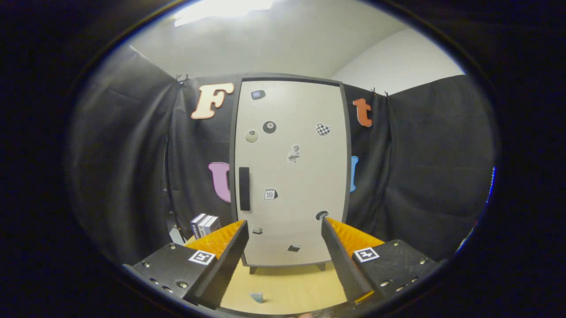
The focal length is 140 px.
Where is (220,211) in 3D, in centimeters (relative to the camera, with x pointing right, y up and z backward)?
(-40.4, -32.9, -78.6)

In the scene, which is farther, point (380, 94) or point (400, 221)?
point (380, 94)

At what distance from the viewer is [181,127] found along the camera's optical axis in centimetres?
71.2

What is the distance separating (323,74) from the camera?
67.45 inches

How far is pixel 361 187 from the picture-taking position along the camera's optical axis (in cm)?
91.4

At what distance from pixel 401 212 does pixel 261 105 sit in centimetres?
118.6

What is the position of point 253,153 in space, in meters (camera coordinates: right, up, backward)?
(-0.083, 0.033, -0.358)

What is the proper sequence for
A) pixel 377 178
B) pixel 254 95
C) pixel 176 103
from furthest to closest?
1. pixel 377 178
2. pixel 176 103
3. pixel 254 95

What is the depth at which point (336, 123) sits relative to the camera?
0.37 m

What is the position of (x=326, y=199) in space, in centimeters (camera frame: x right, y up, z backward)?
(11.0, -11.1, -37.8)

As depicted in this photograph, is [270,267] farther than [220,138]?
No

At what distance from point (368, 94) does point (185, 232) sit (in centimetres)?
185.6

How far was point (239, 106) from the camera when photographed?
35.8 cm

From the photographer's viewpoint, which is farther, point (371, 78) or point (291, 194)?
point (371, 78)

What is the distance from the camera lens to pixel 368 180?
91.5 centimetres

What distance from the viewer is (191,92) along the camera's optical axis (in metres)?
0.69

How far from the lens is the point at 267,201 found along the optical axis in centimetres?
36.5

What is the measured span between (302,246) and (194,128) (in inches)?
34.91

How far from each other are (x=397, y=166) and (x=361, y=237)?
1.12m

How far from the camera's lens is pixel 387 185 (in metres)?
0.96

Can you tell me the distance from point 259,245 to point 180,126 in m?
0.89

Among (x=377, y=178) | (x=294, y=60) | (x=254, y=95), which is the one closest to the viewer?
(x=254, y=95)

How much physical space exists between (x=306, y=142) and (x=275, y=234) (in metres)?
0.31
